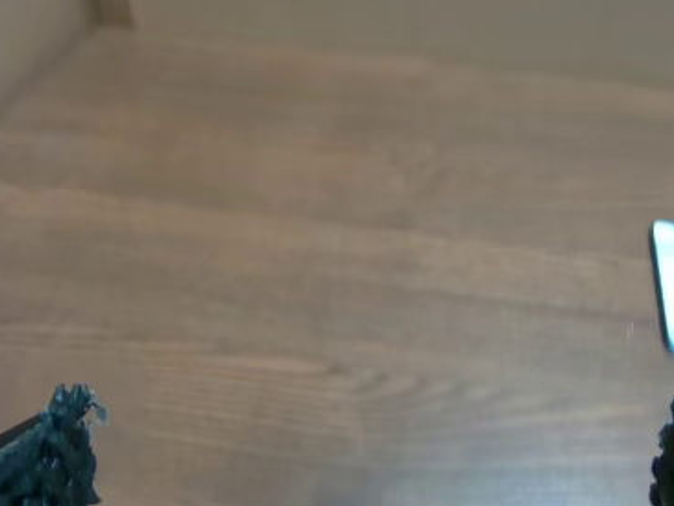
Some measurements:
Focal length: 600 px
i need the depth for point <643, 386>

Roughly 456 millimetres from the viewpoint.

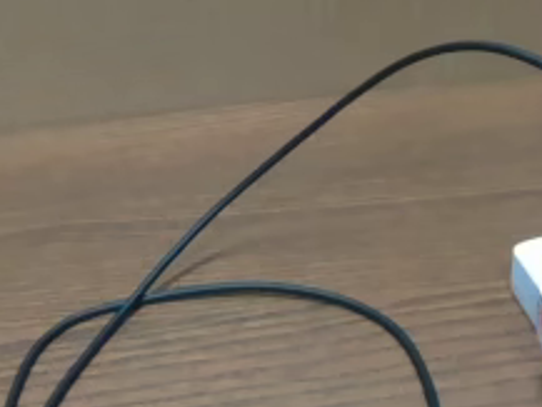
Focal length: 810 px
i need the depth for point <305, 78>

Roughly 632 millimetres from the viewpoint.

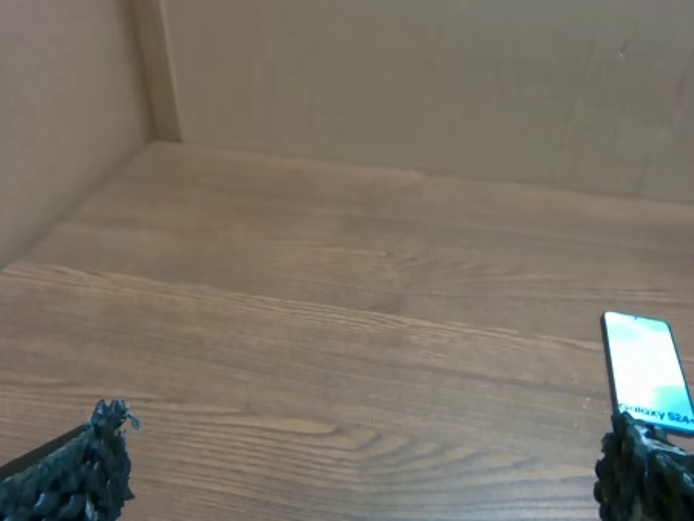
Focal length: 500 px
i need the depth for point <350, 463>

Roughly 441 millimetres from the viewpoint.

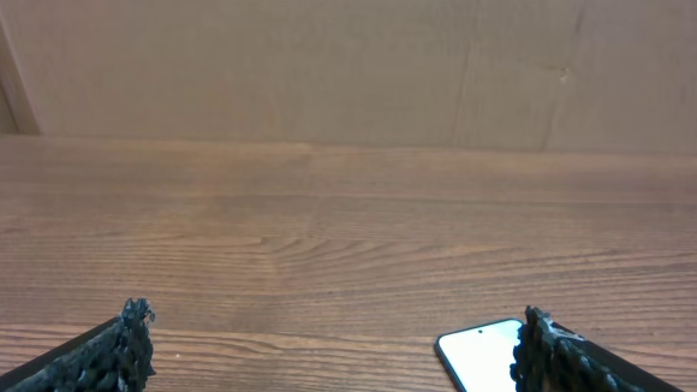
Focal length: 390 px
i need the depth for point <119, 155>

Roughly 563 millimetres from the viewpoint.

